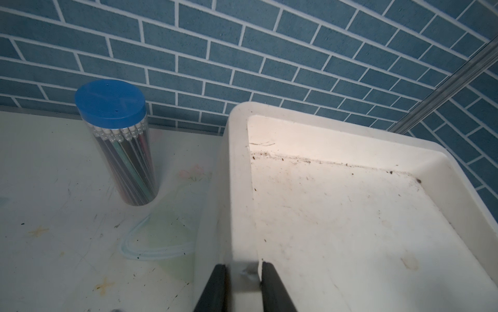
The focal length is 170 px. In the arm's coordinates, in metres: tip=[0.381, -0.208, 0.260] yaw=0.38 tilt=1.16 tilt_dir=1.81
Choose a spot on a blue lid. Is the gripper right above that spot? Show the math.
Blue lid: at (109, 102)
Where the gripper would land: (243, 266)
Offset right in the image ≈ -0.142 m
Offset up in the image ≈ 0.158 m
Image right, in the arm's axes = (cos(yaw), sin(yaw)) = (cos(0.38), sin(0.38)) = (0.929, 0.371)
Image up, in the arm's axes = (-sin(yaw), cos(yaw)) = (-0.371, 0.929)
Move = offset right × image right + offset up × image up = -0.142 × (0.929, 0.371) + 0.158 × (-0.371, 0.929) = (-0.191, 0.094) m
Target = tip + move = (0.381, -0.208) + (-0.191, 0.094) = (0.190, -0.114) m
Distance to move = √((-0.191)² + 0.094²) = 0.213 m
Lined up (within 0.02 m)? 0.213 ≥ 0.02, so no
